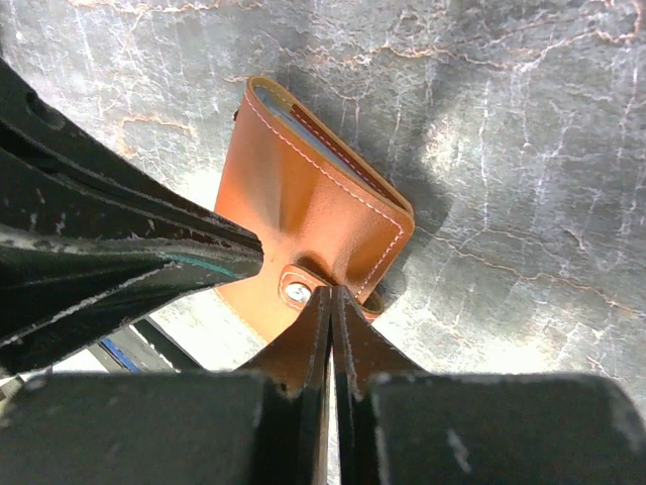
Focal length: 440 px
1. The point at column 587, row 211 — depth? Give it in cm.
10.9 cm
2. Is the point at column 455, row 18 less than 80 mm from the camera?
No
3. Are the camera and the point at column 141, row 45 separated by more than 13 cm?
Yes
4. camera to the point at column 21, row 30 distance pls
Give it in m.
0.263 m
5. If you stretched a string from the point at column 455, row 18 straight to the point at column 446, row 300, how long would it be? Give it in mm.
87 mm
